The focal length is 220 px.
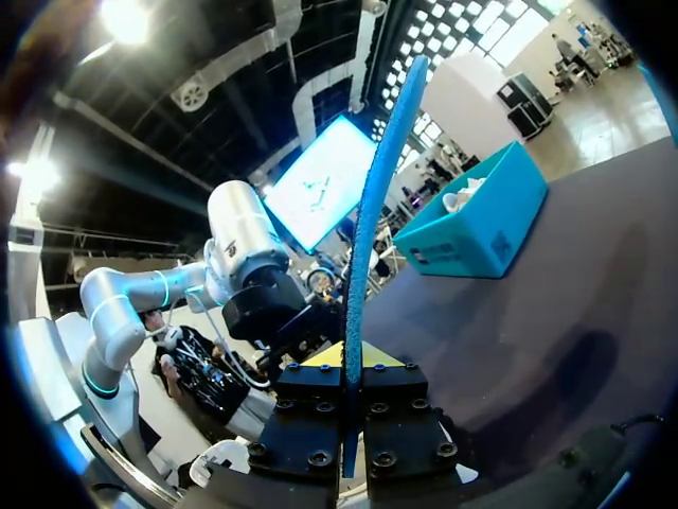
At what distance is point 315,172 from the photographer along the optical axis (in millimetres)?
1684

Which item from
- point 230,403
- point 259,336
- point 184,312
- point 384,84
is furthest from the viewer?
point 384,84

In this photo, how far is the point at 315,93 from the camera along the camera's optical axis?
4.659 meters

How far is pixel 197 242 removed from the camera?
227.02 inches

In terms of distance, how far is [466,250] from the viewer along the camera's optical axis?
14.27 inches

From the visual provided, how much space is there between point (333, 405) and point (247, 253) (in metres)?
0.237

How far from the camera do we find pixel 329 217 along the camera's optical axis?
1768 mm

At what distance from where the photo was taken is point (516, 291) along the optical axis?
269 mm

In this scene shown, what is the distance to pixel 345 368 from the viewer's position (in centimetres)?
8.3

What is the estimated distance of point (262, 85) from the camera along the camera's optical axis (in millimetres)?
3627

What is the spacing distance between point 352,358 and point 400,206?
696.5cm

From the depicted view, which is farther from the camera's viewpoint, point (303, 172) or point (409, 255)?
point (303, 172)

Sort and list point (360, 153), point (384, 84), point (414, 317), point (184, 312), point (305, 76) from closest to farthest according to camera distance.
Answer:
point (414, 317) < point (360, 153) < point (184, 312) < point (305, 76) < point (384, 84)

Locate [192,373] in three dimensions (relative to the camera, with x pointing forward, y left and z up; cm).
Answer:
(101.8, 103.9, -72.6)

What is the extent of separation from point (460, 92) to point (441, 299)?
5849mm

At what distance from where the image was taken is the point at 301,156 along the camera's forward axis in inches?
65.57

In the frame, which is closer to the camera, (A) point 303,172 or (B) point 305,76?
(A) point 303,172

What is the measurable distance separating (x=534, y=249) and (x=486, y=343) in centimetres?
19.1

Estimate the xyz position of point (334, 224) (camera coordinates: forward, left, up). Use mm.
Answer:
(1774, 157, 294)

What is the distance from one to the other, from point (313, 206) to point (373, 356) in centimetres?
177.8

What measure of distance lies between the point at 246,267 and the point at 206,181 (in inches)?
242.99

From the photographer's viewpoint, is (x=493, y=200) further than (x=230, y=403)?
No

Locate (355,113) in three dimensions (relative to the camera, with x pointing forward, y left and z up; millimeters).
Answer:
(6102, -52, 4748)
